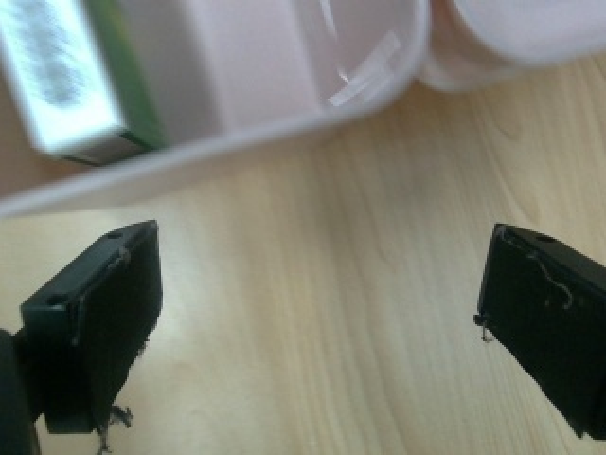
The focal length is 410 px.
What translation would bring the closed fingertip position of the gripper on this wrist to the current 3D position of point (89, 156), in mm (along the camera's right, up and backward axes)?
(-80, 32, -32)

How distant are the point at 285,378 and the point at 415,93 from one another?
0.595 ft

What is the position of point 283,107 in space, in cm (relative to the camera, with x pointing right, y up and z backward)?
(-1.1, 6.7, -22.9)

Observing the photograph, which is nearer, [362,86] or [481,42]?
[481,42]

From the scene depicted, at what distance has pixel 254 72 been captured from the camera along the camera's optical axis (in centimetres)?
22.7

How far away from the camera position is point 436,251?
24.7 cm

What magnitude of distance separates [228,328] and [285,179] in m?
0.092

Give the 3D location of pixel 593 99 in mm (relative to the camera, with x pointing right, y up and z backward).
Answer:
(171, 76, -252)

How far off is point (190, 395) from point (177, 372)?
0.051 ft

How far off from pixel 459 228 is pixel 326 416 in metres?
0.136

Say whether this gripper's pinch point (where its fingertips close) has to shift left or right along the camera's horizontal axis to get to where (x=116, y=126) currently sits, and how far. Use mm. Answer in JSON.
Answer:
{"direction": "left", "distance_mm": 64}

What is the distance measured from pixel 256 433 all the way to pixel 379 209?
15.0 centimetres

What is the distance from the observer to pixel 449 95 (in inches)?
9.51

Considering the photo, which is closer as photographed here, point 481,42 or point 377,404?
point 481,42

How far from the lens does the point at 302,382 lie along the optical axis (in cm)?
24.3

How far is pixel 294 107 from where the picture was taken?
230 millimetres

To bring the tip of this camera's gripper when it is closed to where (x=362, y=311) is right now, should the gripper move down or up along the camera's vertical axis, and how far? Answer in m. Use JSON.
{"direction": "down", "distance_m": 0.043}

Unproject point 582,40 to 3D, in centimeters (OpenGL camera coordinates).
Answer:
(8.9, 6.0, -13.6)

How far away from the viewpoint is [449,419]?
0.255 m

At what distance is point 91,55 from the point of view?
13.0cm

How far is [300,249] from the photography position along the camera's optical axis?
0.238m

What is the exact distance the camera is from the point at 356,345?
0.245m

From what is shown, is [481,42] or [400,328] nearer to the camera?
[481,42]

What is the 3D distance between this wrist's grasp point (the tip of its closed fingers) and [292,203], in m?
0.125

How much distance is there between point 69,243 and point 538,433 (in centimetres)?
30.4
